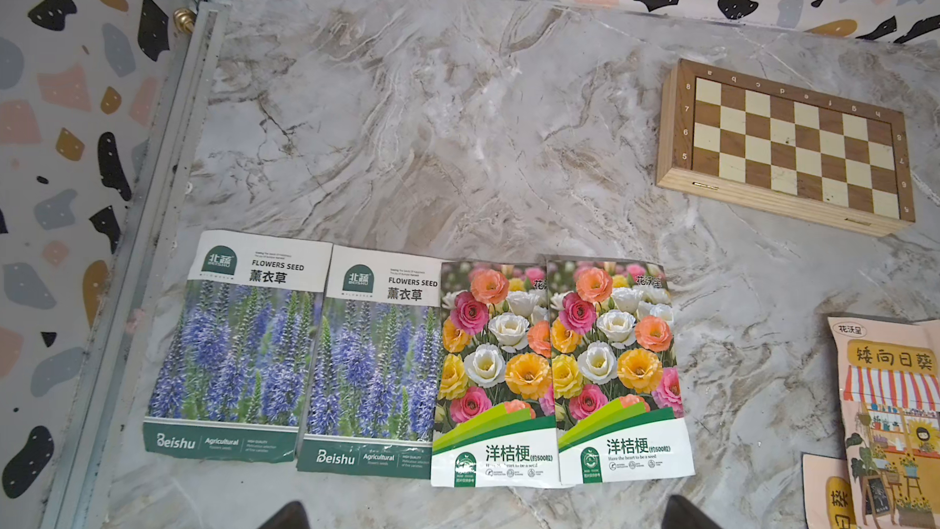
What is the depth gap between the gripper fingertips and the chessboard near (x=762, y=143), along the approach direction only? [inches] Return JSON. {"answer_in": 12.3}
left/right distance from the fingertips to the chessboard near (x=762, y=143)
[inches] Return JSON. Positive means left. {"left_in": -10.4}
